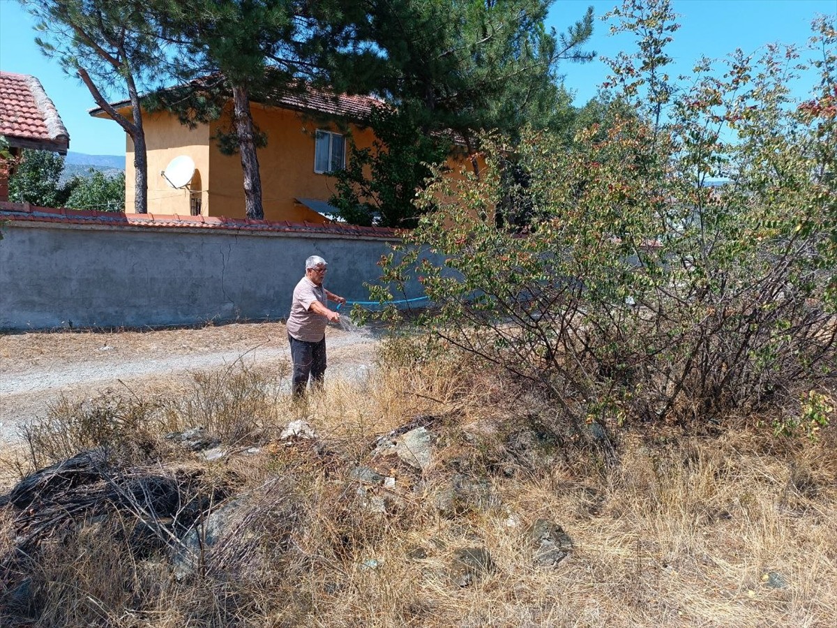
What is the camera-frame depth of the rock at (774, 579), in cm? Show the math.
Edge pixels: (766, 573), (783, 588)
Real size across the line of sight ~ 12.5 cm
Apparent size = sqrt((783 - 766)**2 + (588 - 573)**2) = 23 px
Focal length ~ 660 px
Distance = focal length * real size / apparent size = 660 * 12.5 / 23 = 358.7 cm
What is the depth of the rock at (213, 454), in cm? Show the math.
Edge pixels: (199, 457), (226, 451)
Real size across the line of sight ~ 18.6 cm
Apparent size = sqrt((226 - 199)**2 + (457 - 451)**2) = 28 px
Distance = focal length * real size / apparent size = 660 * 18.6 / 28 = 438.4 cm
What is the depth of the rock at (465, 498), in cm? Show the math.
Edge pixels: (435, 499), (496, 499)
Real size across the line of sight ~ 39.5 cm
Apparent size = 496 - 435 = 61 px
Distance = focal length * real size / apparent size = 660 * 39.5 / 61 = 427.4 cm
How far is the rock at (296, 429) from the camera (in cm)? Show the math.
Edge pixels: (280, 436), (317, 435)
Real size across the line of sight ~ 27.4 cm
Apparent size = sqrt((317 - 280)**2 + (436 - 435)**2) = 37 px
Distance = focal length * real size / apparent size = 660 * 27.4 / 37 = 488.8 cm
